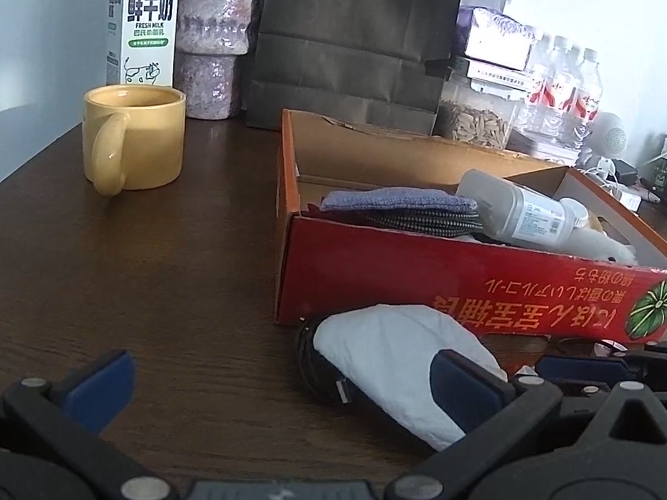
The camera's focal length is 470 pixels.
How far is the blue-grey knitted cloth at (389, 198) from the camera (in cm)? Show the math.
Physical size ≈ 9.9 cm
Endpoints: (324, 198), (473, 200)
Size in pixels = sqrt((473 - 324)^2 + (200 - 198)^2) = 149 px
Depth = focal length * physical size / size in pixels = 470 * 9.9 / 149 = 31.2 cm
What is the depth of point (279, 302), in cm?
25.8
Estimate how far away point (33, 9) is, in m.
0.63
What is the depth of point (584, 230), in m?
0.33
